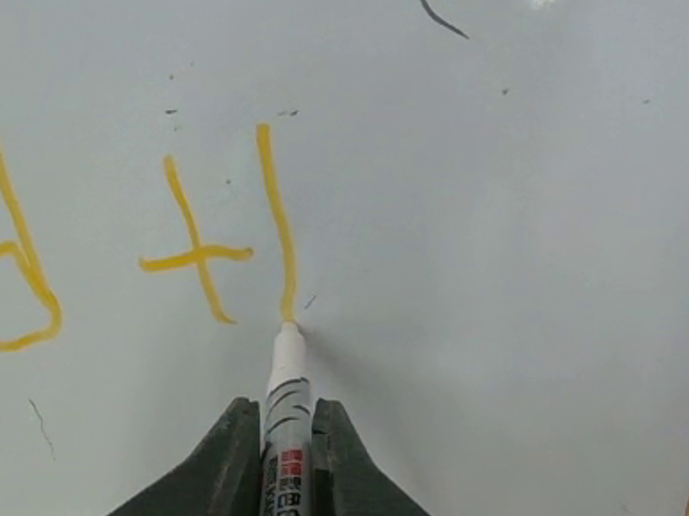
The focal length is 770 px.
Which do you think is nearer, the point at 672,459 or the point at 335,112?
the point at 335,112

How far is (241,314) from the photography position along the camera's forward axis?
7.66 inches

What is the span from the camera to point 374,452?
211mm

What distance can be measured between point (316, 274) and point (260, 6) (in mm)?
63

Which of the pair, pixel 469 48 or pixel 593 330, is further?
pixel 593 330

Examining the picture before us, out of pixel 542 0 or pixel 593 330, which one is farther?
pixel 593 330

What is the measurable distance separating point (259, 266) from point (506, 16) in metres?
0.08

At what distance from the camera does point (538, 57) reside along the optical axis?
16.7 cm

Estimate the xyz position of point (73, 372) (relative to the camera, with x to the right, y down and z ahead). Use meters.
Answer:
(-0.074, 0.031, 0.205)

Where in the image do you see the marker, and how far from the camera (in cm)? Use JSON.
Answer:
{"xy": [280, 486], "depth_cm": 11.4}

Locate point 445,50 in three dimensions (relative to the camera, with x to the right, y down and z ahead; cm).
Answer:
(2.1, -4.4, 16.7)

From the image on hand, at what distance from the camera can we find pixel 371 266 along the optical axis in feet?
0.61

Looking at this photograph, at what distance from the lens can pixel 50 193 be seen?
184 millimetres

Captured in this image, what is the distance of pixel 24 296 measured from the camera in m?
0.20

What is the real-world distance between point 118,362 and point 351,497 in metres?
0.12

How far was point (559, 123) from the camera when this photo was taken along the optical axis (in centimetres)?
17.2

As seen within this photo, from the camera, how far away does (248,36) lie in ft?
0.55

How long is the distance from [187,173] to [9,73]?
0.04m
